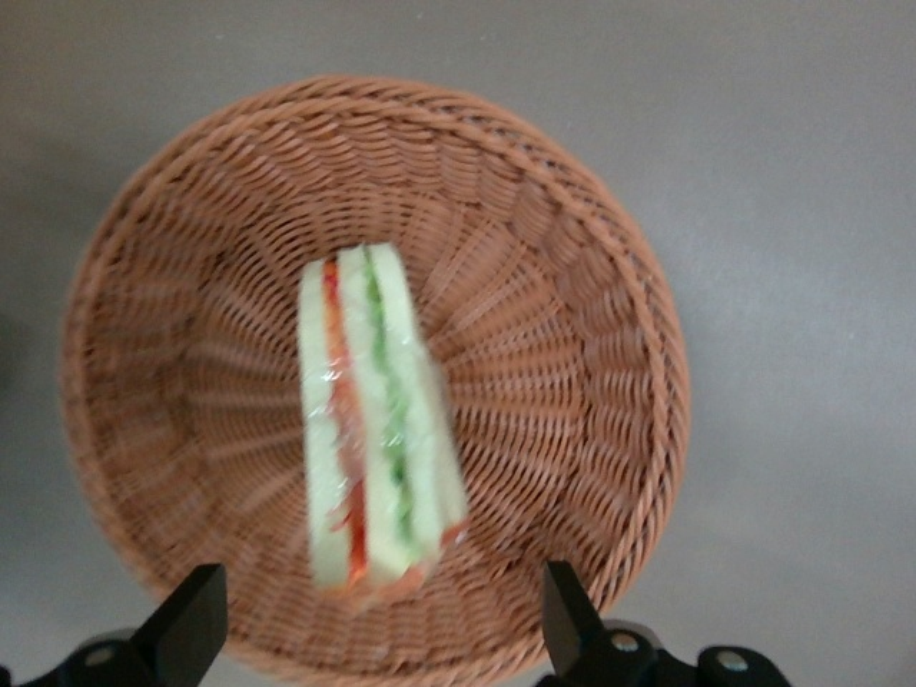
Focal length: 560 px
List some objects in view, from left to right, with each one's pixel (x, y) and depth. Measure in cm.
wrapped sandwich: [387, 497]; 19.3 cm
brown wicker basket: [548, 315]; 27.6 cm

